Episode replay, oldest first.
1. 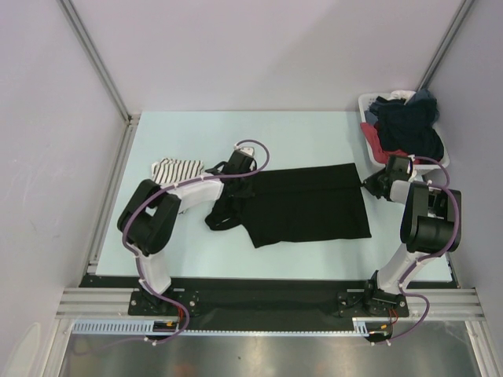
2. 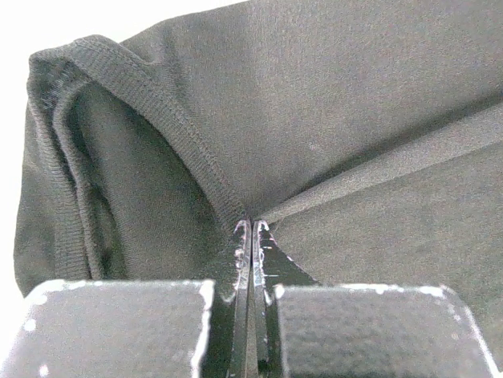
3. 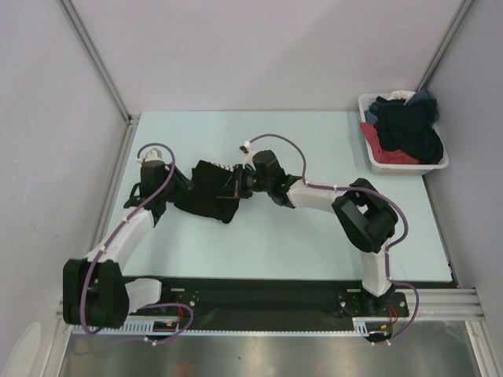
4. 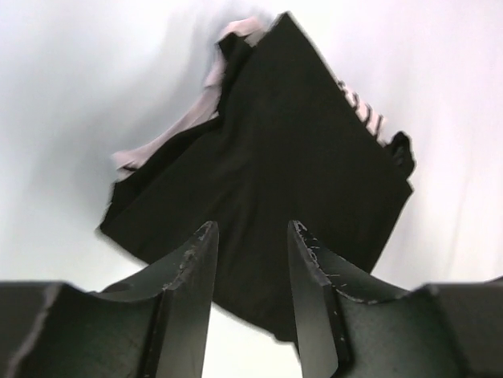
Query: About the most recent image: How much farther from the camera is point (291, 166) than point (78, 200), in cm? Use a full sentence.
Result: How much farther point (291, 166) is than point (78, 200) from the camera: 5.1cm.
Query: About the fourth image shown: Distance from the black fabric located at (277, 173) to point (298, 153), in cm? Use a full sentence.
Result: The estimated distance from the black fabric located at (277, 173) to point (298, 153) is 2.5cm.
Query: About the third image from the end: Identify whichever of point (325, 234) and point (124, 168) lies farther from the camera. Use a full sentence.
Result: Of point (325, 234) and point (124, 168), the camera is farther from point (325, 234).
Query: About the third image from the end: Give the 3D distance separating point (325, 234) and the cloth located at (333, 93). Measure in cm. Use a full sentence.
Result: The estimated distance from the cloth located at (333, 93) to point (325, 234) is 7.6cm.
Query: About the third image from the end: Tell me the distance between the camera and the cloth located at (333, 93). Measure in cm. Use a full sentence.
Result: The cloth located at (333, 93) has a depth from the camera of 16.0cm.
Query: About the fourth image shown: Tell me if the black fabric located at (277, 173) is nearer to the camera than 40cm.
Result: yep
